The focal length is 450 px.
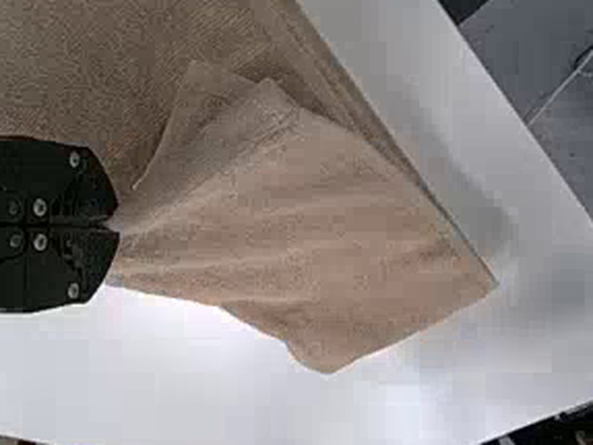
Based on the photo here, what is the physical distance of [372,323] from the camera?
363 millimetres

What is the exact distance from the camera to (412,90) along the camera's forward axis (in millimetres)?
264

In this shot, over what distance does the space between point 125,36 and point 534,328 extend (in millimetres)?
457

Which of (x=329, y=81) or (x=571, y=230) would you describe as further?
(x=571, y=230)

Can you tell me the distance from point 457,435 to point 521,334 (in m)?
0.256

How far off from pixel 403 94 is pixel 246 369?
0.312m

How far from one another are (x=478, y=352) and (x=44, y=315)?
425 millimetres

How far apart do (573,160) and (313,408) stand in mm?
1257

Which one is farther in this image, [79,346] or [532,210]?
[79,346]

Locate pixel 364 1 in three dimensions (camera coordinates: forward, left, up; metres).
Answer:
(0.226, -0.034, 0.111)

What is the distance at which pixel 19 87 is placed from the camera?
21.5 centimetres

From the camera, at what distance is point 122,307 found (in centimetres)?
36.1

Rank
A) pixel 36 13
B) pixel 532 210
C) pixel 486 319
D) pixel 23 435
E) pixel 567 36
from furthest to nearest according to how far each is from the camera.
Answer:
pixel 567 36 → pixel 23 435 → pixel 486 319 → pixel 532 210 → pixel 36 13

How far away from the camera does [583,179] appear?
1.457 m

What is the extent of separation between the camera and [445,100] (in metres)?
0.272

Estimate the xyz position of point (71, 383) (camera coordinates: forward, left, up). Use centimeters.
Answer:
(43.2, 22.5, -16.1)

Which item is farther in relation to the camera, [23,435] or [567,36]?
[567,36]

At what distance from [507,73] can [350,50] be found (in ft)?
3.592

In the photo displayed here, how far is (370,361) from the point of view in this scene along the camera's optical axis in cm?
47.1

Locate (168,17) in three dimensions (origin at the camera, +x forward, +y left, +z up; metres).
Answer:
(0.208, 0.061, 0.097)

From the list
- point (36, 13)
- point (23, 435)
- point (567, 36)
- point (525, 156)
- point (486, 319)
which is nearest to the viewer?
point (36, 13)

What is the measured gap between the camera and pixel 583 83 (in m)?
1.225

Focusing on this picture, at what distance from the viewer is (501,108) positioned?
0.923ft
